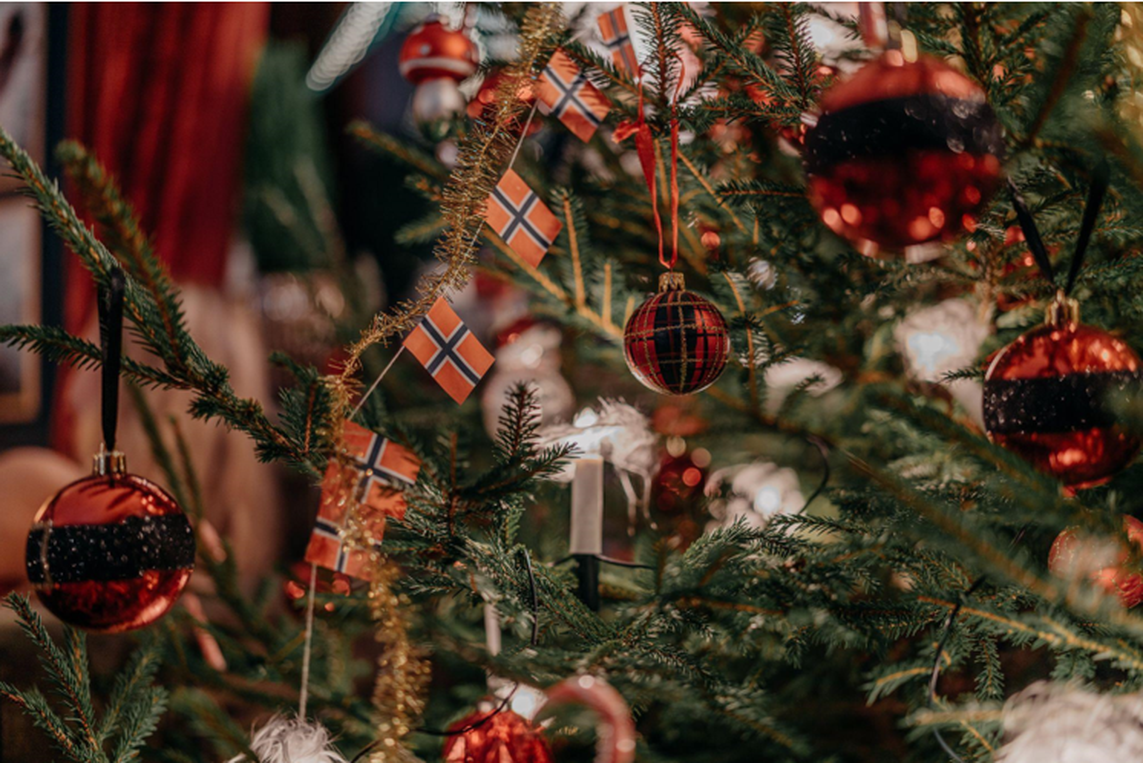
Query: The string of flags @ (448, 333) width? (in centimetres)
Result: Around 4cm, I'd say.
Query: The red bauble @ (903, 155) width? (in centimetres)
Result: Around 8cm, I'd say.
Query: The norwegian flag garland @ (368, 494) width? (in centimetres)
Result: Around 4cm, I'd say.
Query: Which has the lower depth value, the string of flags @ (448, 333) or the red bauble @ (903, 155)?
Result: The red bauble, I think.
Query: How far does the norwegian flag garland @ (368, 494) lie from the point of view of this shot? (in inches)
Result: The depth is 17in.
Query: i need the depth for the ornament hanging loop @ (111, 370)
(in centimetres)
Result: It's about 40cm away.
